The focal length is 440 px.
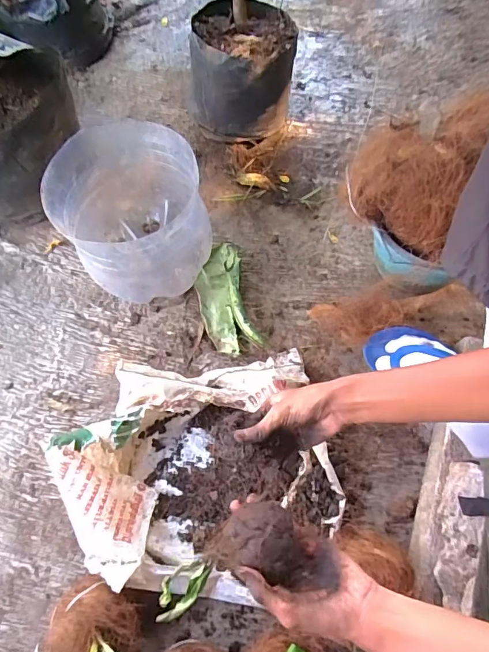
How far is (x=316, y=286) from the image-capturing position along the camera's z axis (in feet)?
2.806

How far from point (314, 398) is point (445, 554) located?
0.976 feet

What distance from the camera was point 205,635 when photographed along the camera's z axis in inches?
25.06

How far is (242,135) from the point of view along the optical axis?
0.943 m

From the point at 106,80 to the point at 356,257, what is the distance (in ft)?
2.506

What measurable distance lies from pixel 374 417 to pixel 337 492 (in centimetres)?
25.4

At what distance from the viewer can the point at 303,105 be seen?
1.040 meters

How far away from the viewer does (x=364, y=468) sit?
71.8 cm

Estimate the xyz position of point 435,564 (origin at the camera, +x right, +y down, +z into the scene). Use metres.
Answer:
(0.256, 0.318, 0.585)

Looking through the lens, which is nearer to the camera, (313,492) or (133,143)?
(313,492)

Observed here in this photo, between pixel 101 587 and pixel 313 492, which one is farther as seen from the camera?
pixel 313 492

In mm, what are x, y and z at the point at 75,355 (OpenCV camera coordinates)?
(-319, 56, 824)

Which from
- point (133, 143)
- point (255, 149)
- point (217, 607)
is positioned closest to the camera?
point (217, 607)

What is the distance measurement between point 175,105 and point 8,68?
406 mm

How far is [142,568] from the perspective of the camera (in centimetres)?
61.8

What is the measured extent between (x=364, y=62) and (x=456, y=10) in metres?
0.304

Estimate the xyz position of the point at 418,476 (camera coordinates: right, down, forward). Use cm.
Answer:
(28.0, 24.2, 70.4)

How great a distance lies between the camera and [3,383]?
0.805 meters

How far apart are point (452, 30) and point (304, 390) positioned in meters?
1.082

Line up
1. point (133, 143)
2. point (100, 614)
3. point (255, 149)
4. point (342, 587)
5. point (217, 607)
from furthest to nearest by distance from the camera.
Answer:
point (255, 149)
point (133, 143)
point (217, 607)
point (100, 614)
point (342, 587)

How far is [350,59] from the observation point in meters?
1.084

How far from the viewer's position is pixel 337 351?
0.795 metres
